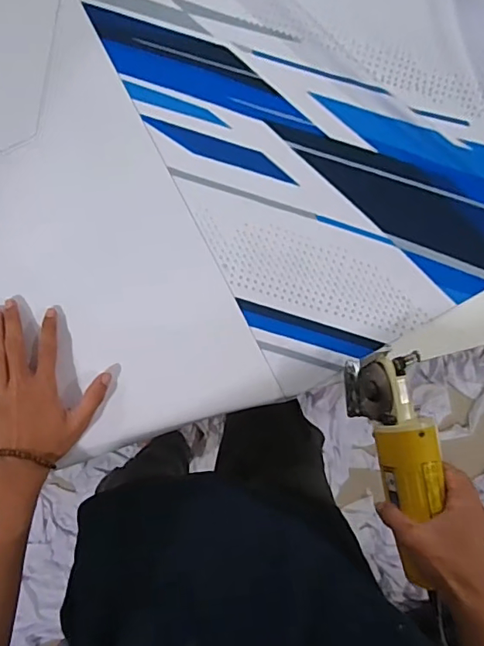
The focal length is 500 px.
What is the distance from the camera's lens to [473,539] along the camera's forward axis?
495 mm

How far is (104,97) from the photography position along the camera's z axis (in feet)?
1.821

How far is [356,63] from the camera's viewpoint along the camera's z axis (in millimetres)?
619

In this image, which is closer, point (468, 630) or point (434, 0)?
point (468, 630)

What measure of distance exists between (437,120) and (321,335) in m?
0.292

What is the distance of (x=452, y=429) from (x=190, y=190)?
4.050 ft

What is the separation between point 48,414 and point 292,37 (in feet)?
1.640

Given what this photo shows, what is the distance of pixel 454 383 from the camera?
1507 millimetres

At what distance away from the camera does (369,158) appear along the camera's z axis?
62.1 cm

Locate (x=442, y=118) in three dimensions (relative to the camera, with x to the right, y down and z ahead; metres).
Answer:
(0.236, -0.242, 0.642)

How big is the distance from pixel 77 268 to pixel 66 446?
196 mm

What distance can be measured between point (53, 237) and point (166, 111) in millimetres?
188

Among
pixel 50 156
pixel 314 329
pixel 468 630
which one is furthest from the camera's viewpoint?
pixel 314 329

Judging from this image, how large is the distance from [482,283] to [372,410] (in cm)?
22.4

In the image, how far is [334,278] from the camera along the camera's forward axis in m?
0.609

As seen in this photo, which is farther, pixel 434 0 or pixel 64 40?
pixel 434 0

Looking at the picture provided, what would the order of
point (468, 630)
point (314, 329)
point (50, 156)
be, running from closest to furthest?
point (468, 630) → point (50, 156) → point (314, 329)

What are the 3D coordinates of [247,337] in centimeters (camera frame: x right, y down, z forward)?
(0.5, 1.8, 58.5)

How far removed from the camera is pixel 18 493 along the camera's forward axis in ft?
1.496

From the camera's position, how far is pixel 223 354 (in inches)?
22.89

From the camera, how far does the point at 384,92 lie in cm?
62.6

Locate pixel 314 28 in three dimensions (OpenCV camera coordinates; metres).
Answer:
(0.079, -0.333, 0.605)

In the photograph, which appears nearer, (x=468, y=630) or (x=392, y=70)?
(x=468, y=630)
